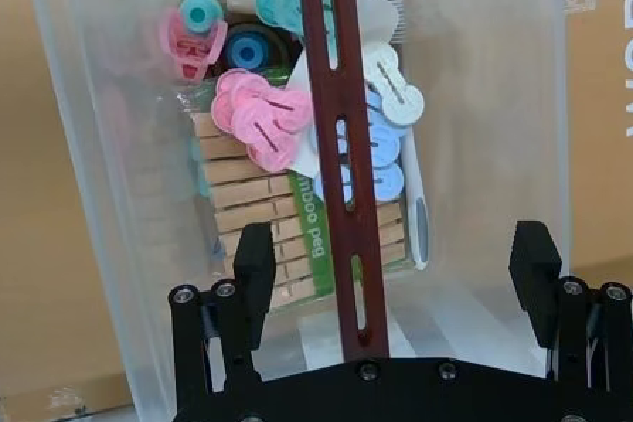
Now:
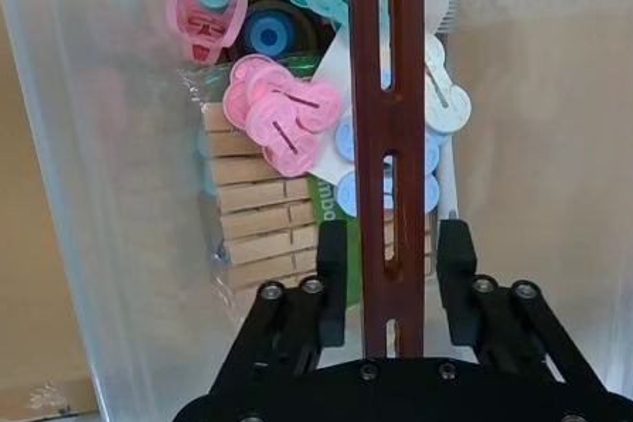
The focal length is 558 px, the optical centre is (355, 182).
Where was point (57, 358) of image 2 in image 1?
[72, 360]
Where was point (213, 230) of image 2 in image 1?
[209, 227]
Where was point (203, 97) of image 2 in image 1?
[193, 108]
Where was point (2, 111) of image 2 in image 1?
[18, 135]
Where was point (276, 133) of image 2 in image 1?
[258, 132]
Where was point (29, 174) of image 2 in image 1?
[42, 190]
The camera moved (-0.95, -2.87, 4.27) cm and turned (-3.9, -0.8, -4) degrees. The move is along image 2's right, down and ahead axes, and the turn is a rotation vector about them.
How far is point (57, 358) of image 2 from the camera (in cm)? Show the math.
Same point in image 1: (72, 360)
Lens distortion: small
With the camera's turn undone = (72, 360) rotated by (3.9, 0.8, 4) degrees = (77, 299)
Disparity in y = 299 - 358 = -59 px
Pixels from centre = 299 - 182 = 117 px
Depth = (focal length * move down - pixels from centre * move ahead) / disparity = (558 * (-2.87) - 117 * 4.27) / (-59) = (-1601.46 - 499.59) / (-59) = -2101.05 / (-59) = 35.6 cm
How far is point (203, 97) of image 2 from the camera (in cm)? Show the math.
Same point in image 1: (193, 108)
Lens distortion: small
With the camera's turn undone = (193, 108) rotated by (3.9, 0.8, 4) degrees = (206, 58)
Disparity in y = 58 - 97 = -39 px
Pixels from centre = 58 - 182 = -124 px
Depth = (focal length * move down - pixels from centre * move ahead) / disparity = (558 * (-2.87) - (-124) * 4.27) / (-39) = (-1601.46 - (-529.48)) / (-39) = -1071.98 / (-39) = 27.5 cm
